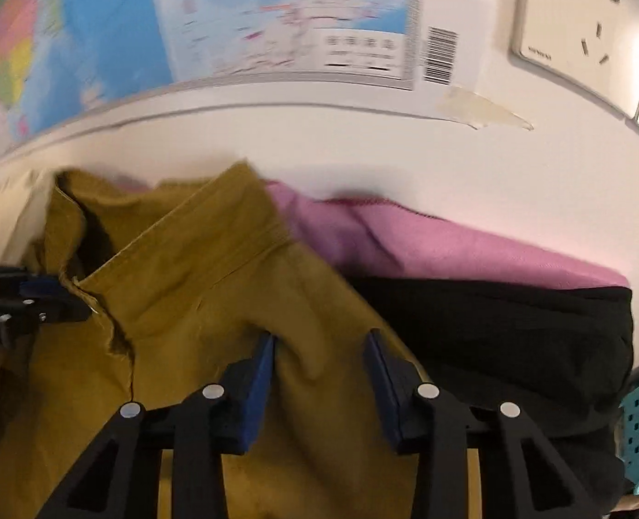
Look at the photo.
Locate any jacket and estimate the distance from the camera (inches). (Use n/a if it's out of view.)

[206, 300], 5.8 inches

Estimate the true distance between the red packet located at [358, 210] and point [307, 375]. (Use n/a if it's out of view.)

n/a

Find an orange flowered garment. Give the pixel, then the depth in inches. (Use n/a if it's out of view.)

n/a

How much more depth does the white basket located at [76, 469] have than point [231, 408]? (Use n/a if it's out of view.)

n/a

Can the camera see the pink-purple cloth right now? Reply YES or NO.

YES

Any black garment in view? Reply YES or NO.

YES

